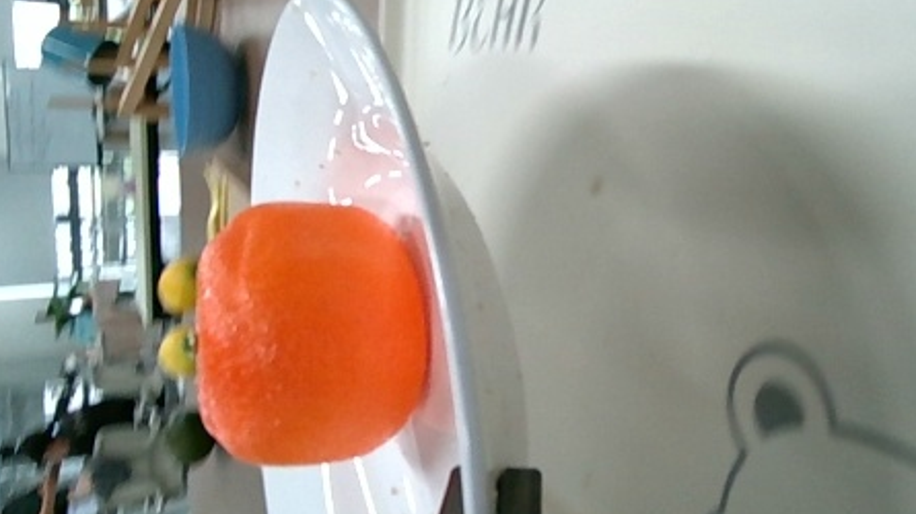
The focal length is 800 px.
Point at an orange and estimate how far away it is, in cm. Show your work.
Position in the image: (311, 325)
Edges: (312, 204), (312, 461)
Size in the image = 461 - 204 = 257 px
True size ≈ 6.3 cm
Depth = focal length * true size / size in the image = 800 * 6.3 / 257 = 19.6 cm
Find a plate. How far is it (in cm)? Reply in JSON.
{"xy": [334, 130], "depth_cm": 23.9}
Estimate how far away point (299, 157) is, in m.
0.258
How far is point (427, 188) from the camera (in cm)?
14.5
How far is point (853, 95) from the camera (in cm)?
17.0
